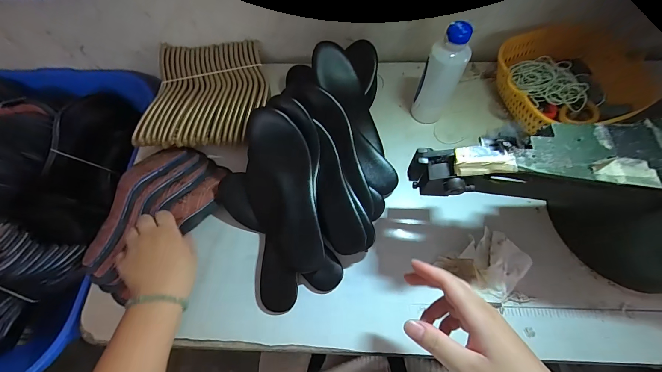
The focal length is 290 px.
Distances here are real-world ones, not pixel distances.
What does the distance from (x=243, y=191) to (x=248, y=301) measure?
0.539ft

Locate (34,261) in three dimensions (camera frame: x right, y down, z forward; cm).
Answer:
(-45.5, 11.5, 45.1)

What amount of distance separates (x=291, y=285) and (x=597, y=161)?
0.383 m

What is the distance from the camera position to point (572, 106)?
0.480 meters

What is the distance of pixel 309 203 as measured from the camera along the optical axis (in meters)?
0.423

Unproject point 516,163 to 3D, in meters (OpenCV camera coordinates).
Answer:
(0.185, -0.022, 0.293)

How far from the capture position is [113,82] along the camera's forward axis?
677 millimetres

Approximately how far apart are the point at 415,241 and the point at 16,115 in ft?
2.734

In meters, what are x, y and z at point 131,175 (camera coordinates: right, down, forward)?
(-0.332, -0.017, 0.487)

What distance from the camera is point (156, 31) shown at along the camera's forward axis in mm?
565

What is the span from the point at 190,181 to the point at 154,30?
1.063ft

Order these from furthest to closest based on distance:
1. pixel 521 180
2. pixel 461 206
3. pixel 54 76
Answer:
pixel 54 76 > pixel 461 206 > pixel 521 180

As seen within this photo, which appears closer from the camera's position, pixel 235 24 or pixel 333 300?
pixel 333 300

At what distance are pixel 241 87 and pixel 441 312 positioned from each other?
0.453m

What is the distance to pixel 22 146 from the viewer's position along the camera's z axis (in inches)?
23.65

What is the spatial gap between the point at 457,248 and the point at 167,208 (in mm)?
444

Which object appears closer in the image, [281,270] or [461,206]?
[281,270]

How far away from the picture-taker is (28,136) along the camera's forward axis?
0.606 m

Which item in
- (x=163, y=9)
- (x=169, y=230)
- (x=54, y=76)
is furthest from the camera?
(x=54, y=76)

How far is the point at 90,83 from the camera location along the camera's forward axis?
26.47 inches

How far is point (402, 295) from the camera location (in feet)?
1.369

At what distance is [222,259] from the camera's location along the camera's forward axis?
1.487 feet

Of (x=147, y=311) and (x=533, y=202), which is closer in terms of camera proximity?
(x=147, y=311)
